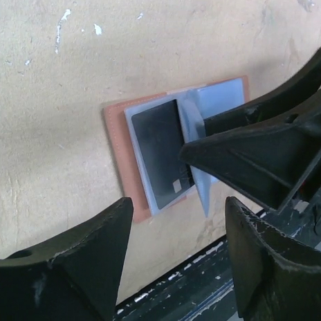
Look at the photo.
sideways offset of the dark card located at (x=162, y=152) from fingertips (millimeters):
left 18
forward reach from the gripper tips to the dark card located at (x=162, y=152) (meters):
0.083
